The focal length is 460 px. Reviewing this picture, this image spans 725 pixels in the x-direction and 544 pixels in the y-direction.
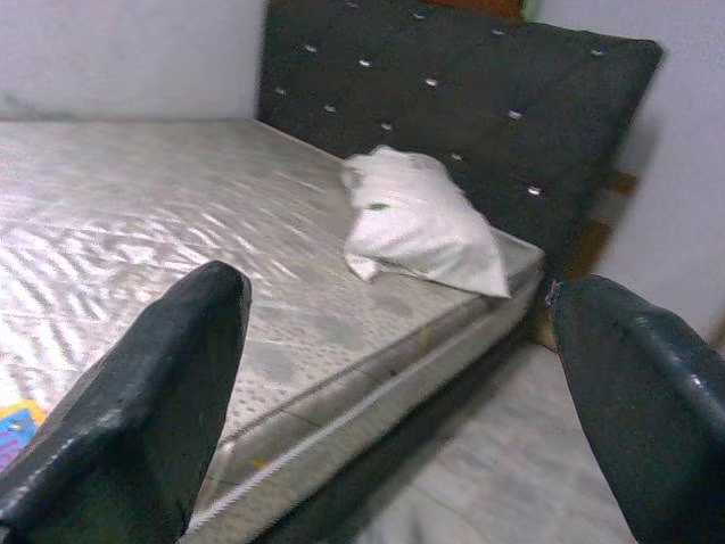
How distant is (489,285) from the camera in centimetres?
98.5

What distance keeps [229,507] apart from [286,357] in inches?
8.39

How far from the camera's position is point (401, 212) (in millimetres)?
1007

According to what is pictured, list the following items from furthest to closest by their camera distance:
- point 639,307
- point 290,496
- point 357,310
point 357,310 > point 290,496 > point 639,307

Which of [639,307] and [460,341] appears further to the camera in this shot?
[460,341]

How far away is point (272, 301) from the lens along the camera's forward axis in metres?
0.816

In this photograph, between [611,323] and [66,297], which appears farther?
[66,297]

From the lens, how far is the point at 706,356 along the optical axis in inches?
2.65

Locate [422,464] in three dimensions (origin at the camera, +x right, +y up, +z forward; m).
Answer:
(0.130, -0.418, 1.005)

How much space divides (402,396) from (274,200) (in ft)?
2.030

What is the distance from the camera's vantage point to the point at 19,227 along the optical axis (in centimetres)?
82.7

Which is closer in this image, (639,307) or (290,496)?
(639,307)

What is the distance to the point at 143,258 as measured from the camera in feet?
2.722

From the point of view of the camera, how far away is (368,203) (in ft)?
3.464

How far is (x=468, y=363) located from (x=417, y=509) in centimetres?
31.7

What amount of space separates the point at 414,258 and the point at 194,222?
1.568 feet

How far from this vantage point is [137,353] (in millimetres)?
65

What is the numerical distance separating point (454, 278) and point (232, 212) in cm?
52.7

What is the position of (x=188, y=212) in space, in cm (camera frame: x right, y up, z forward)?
(-38.6, 13.1, 102.2)

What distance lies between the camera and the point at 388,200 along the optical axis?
1.038 m

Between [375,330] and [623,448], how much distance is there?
73.7cm

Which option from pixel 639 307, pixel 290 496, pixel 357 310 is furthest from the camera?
pixel 357 310

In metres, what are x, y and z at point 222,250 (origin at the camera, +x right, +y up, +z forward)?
(-0.278, 0.041, 0.916)
